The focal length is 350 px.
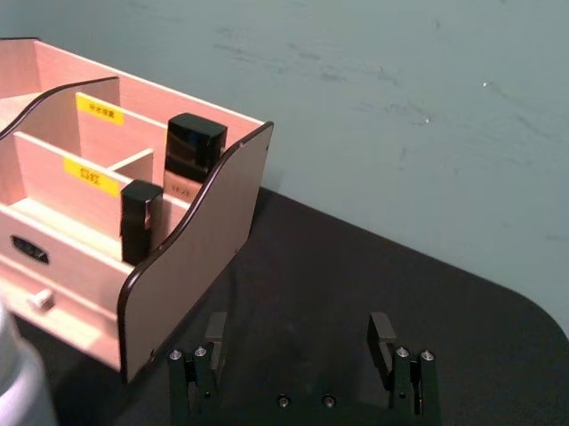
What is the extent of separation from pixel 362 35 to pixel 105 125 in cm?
27.5

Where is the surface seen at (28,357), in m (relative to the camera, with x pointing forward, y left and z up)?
(0.125, 0.091, -0.052)

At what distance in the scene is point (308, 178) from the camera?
0.473 m

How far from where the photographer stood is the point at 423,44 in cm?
35.6

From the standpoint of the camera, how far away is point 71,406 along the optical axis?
0.217 m

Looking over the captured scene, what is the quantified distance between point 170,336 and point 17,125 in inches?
7.87

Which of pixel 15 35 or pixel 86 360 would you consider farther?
pixel 15 35

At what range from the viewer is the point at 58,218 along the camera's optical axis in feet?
0.938

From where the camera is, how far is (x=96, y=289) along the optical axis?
0.714 ft

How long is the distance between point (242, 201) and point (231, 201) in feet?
0.101

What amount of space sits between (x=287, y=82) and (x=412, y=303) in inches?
11.49

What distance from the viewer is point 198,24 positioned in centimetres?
43.1

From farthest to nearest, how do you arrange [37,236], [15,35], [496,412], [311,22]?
[15,35] > [311,22] > [496,412] > [37,236]

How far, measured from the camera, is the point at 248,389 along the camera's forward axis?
25.1 cm

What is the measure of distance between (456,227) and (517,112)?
14.6cm

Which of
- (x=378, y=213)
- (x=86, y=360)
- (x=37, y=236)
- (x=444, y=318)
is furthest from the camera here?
(x=378, y=213)

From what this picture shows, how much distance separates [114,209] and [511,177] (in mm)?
401

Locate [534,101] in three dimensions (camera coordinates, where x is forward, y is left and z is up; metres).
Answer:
(0.345, -0.251, 0.111)

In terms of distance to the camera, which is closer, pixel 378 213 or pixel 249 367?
pixel 249 367

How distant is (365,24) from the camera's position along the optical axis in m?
0.367

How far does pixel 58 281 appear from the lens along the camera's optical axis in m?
0.231

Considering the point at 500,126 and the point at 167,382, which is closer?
the point at 167,382

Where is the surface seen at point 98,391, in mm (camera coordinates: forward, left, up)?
(227, 120, -117)
